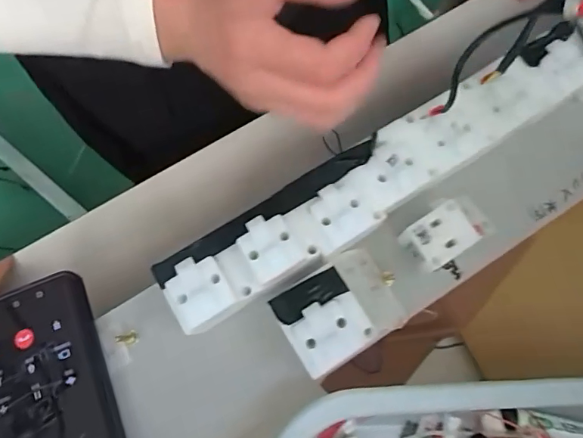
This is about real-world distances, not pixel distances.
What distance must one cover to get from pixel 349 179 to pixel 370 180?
13 mm

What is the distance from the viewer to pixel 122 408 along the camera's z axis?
11.59 inches

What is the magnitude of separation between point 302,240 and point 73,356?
0.515 ft

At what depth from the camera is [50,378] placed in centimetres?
29.0

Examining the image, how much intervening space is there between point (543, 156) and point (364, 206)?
15.5 cm

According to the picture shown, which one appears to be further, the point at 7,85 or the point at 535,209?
the point at 7,85

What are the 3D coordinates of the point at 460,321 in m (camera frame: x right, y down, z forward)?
(0.139, 0.083, 0.364)

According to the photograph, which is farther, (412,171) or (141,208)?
(141,208)

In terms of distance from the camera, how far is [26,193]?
1.416 meters

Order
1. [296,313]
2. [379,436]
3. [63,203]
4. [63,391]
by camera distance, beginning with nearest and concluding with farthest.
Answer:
[296,313] < [63,391] < [379,436] < [63,203]

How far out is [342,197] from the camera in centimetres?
27.2

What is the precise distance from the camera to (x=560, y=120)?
323mm

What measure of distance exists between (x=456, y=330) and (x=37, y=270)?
1.130ft

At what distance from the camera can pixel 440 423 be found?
0.324 meters

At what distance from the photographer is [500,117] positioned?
0.280 m

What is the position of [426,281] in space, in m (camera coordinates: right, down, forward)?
(0.093, 0.042, 0.304)

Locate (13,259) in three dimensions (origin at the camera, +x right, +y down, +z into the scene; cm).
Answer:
(-22.9, 3.3, 39.7)

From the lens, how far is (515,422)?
0.317 m

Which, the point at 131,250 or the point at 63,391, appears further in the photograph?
the point at 131,250

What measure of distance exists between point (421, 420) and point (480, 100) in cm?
22.8

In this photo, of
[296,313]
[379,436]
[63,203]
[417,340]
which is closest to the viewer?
[296,313]

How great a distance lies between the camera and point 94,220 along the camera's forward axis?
1.298 ft

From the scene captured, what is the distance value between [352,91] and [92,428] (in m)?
0.245
